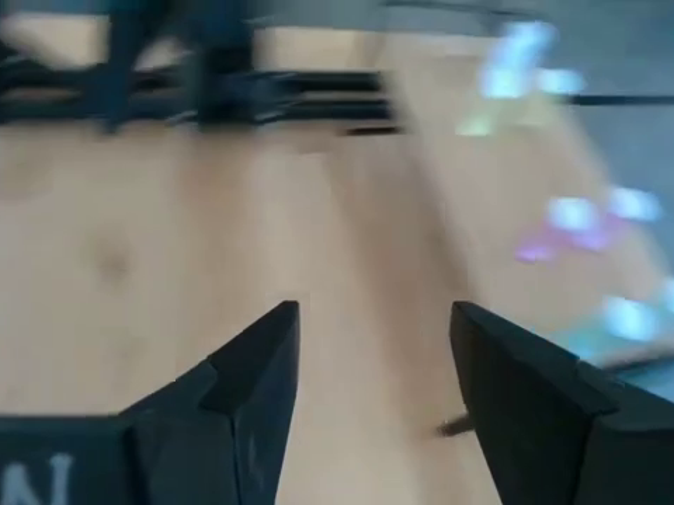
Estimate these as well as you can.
which way to nudge the arm for the pale round bottle cap at 631,317, left or right
Reply in plain English.
=> The answer is right.
How far is it, along the gripper's heading, from the fingertips to the pale round bottle cap at 631,317? Report lengths in inches. Reply in plain English.
=> Estimated 6.8 in.
